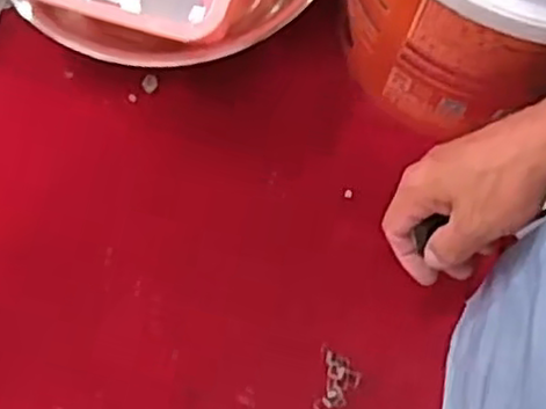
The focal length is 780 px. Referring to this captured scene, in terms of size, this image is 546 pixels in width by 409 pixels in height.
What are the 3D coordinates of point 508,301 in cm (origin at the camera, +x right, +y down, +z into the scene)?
(14.4, 6.0, 50.7)

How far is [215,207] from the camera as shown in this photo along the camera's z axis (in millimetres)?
671

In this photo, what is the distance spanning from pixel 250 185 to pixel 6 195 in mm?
207

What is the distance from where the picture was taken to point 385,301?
65.6 cm

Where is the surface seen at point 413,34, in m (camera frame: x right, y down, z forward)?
(0.100, -0.122, 0.567)

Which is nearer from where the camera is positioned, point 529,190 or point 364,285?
point 529,190

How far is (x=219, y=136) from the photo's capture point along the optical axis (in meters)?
0.688

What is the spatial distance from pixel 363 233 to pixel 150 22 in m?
0.251

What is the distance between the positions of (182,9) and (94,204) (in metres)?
0.201

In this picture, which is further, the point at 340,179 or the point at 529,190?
the point at 340,179

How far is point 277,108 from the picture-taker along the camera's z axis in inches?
27.67

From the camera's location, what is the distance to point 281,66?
710mm

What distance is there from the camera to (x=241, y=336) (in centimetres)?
64.8

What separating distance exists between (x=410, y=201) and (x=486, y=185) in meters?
0.049

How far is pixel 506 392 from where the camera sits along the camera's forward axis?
484 millimetres

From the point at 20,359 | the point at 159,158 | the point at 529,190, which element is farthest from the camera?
the point at 159,158

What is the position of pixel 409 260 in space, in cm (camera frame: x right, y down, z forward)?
(9.0, 3.7, 53.9)

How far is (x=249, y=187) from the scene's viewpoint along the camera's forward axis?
2.221 feet

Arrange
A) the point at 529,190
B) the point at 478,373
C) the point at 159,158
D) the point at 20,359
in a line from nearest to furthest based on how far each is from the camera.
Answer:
the point at 529,190 → the point at 478,373 → the point at 20,359 → the point at 159,158

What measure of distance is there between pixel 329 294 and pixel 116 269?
178 mm

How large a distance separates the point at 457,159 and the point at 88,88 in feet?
1.172

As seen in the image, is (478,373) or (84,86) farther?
(84,86)

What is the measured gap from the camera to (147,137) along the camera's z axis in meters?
0.673
